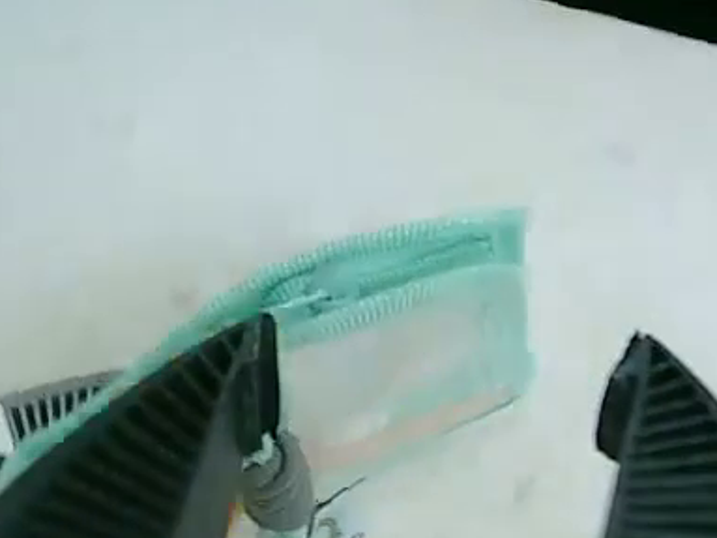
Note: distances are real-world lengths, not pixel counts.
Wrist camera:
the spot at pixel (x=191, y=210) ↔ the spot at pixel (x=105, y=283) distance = 0.06 m.
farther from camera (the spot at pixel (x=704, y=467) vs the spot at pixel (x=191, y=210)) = The spot at pixel (x=191, y=210).
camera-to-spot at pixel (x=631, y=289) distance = 0.43 m.
